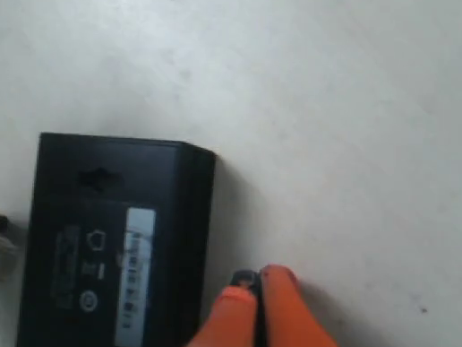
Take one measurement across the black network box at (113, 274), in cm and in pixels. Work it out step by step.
Physical size ~ 5.4 cm
Edges: (26, 264), (201, 284)
Size in the image = sqrt((201 - 26)**2 + (284 - 264)**2) = 176 px
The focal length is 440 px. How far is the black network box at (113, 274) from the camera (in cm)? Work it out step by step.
Depth = focal length * physical size / size in the image = 440 * 5.4 / 176 = 13.5 cm
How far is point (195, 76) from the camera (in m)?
0.15
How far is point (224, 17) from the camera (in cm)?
14.7
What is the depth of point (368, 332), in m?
0.12
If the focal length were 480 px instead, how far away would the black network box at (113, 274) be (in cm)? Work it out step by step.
Depth = focal length * physical size / size in the image = 480 * 5.4 / 176 = 14.7 cm
